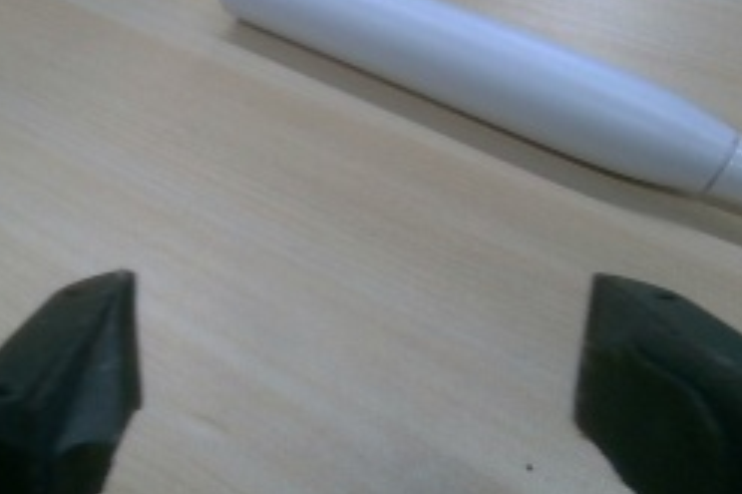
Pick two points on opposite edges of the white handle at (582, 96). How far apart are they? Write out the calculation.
True size ≈ 2.4 cm
Edges: (561, 151), (597, 62)
Apparent size = √((597 − 561)² + (151 − 62)²) = 96 px
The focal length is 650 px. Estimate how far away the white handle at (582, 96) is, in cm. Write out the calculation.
Depth = focal length × true size / apparent size = 650 × 2.4 / 96 = 16.2 cm
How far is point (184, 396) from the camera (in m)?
0.151
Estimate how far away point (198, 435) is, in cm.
14.6
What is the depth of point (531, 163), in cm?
18.1
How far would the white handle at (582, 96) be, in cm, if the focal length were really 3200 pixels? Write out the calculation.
Depth = focal length × true size / apparent size = 3200 × 2.4 / 96 = 80.0 cm
